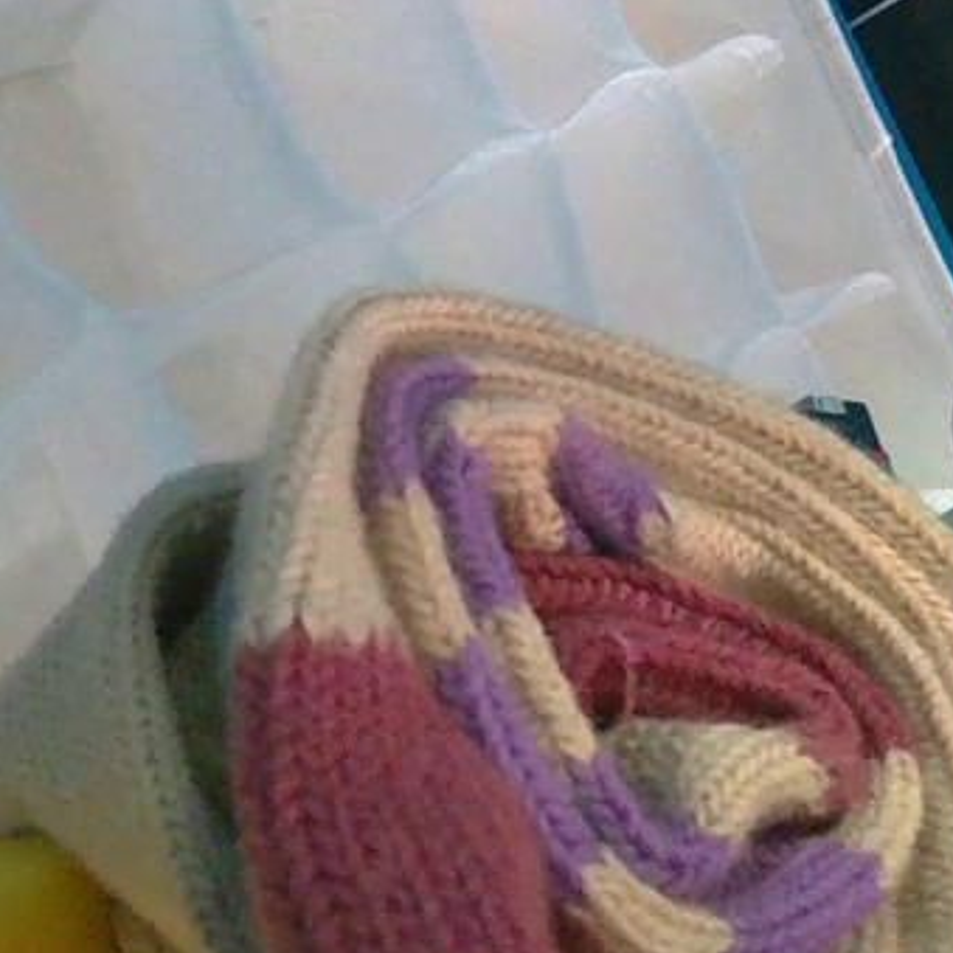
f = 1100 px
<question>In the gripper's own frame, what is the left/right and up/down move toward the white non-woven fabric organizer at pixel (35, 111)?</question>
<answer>left by 134 mm; up by 32 mm</answer>
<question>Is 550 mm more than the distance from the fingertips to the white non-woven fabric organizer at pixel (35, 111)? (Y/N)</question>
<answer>Y</answer>
